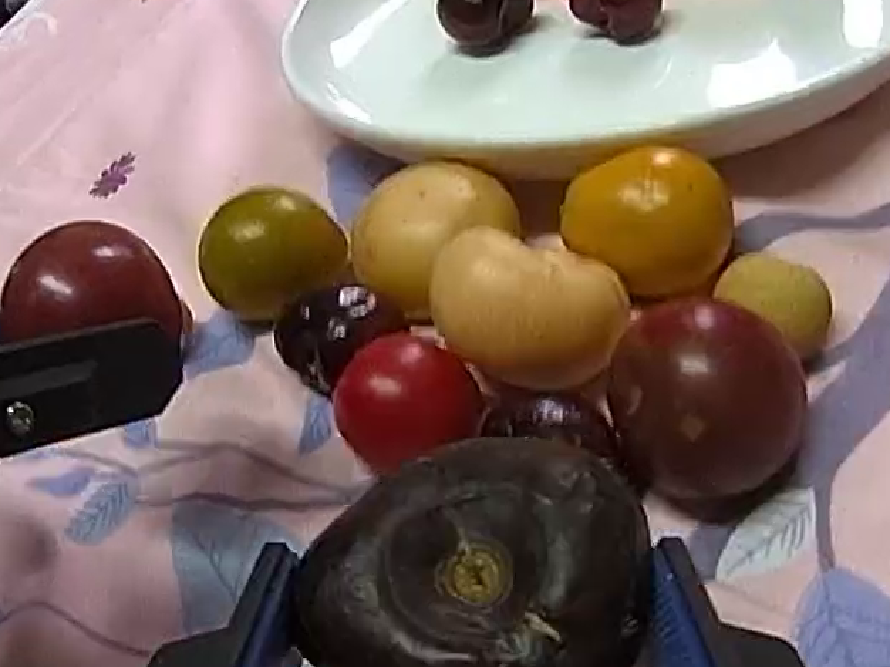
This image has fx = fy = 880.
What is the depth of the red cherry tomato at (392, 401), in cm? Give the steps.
True size ≈ 3.2 cm
Edges: (336, 425), (468, 369)
Size in the image = sqrt((468 - 336)^2 + (425 - 369)^2) = 143 px
Depth = focal length * true size / size in the image = 880 * 3.2 / 143 = 19.7 cm
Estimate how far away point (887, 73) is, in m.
0.222
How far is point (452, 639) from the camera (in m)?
0.103
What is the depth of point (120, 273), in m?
0.158
